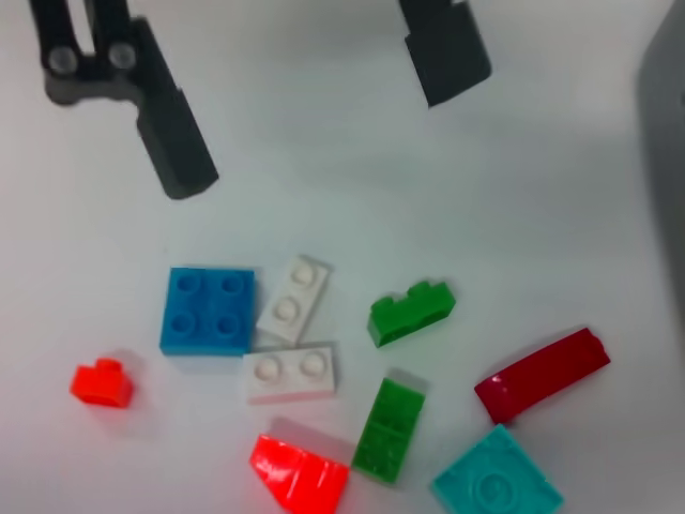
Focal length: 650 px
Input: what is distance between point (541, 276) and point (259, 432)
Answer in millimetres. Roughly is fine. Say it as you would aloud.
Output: One hundred twenty-four millimetres.
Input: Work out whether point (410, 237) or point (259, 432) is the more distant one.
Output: Point (410, 237).
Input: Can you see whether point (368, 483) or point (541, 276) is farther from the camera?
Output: Point (541, 276).
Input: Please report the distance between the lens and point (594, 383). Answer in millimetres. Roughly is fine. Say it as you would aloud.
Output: Two hundred forty-one millimetres.
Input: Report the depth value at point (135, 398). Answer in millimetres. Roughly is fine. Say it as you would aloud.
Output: Two hundred thirty-one millimetres.
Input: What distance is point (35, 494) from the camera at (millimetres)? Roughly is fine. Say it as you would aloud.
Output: Two hundred fifteen millimetres.
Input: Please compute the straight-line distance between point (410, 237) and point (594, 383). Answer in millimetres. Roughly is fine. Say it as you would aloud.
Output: Eighty-eight millimetres.
